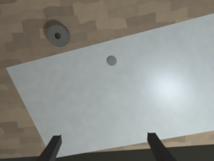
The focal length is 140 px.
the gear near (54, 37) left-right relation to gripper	Left.
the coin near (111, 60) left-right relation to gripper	Right.
